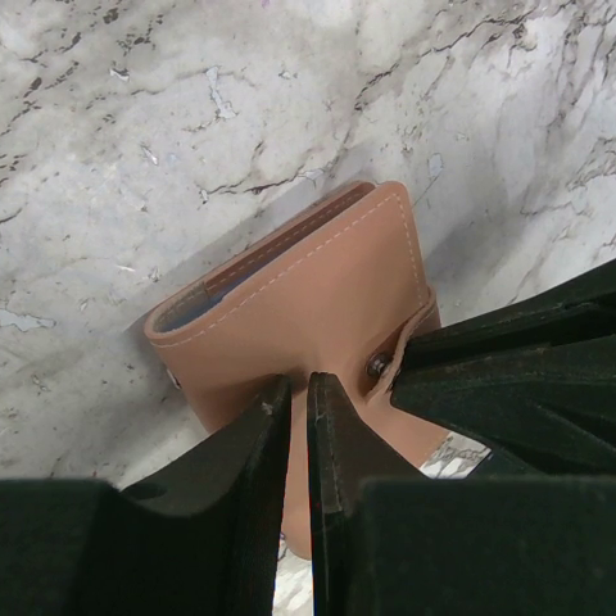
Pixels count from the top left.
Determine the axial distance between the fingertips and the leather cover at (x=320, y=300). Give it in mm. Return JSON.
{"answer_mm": 14}
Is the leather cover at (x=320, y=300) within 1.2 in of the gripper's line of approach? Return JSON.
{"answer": true}
